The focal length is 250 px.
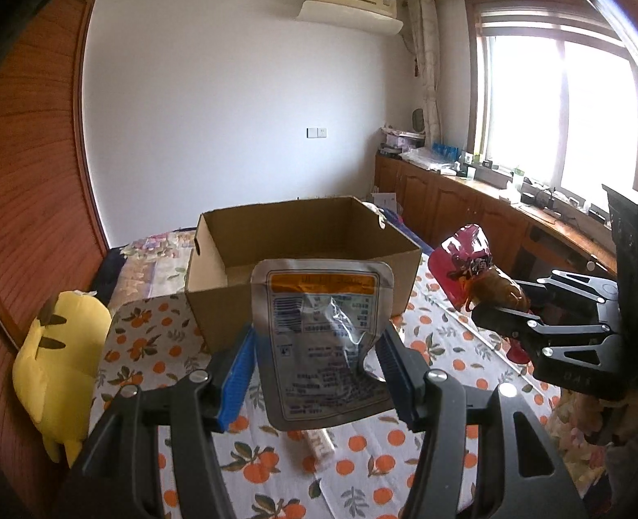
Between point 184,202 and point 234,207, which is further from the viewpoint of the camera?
point 184,202

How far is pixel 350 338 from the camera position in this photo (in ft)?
0.339

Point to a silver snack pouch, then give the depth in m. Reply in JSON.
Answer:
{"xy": [325, 343], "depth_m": 0.102}

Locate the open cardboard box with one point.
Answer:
[296, 253]

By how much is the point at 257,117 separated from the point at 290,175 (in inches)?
22.27

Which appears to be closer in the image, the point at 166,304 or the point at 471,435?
the point at 471,435

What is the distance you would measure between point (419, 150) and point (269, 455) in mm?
2075

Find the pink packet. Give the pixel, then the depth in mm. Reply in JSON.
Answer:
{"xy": [468, 257], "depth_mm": 157}

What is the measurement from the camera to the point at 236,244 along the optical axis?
0.473m

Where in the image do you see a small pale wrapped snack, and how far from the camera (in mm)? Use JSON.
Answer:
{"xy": [319, 446], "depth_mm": 202}

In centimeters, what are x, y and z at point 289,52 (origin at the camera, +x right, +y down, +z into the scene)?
(-23.2, -161.4, 146.0)

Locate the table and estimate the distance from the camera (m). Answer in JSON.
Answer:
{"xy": [157, 351], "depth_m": 0.300}

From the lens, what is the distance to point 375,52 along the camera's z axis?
5.369ft

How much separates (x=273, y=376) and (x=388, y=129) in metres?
2.339

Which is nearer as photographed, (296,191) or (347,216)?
(347,216)

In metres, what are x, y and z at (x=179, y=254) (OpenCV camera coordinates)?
(-0.633, -0.024, 1.016)

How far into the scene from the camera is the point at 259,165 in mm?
1879

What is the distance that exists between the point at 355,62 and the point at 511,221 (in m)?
1.750

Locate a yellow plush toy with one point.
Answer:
[63,351]

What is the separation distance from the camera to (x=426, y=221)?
69.34 inches

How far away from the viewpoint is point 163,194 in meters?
1.686

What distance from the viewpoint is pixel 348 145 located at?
6.694 feet

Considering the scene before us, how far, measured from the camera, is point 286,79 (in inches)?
62.21
